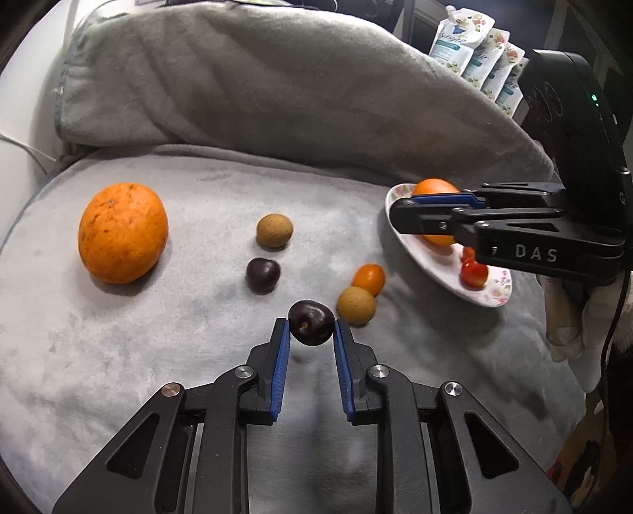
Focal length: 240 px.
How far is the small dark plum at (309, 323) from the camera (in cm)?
12.3
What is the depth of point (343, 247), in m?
0.214
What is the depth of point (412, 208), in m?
0.140
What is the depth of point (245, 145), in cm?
26.0
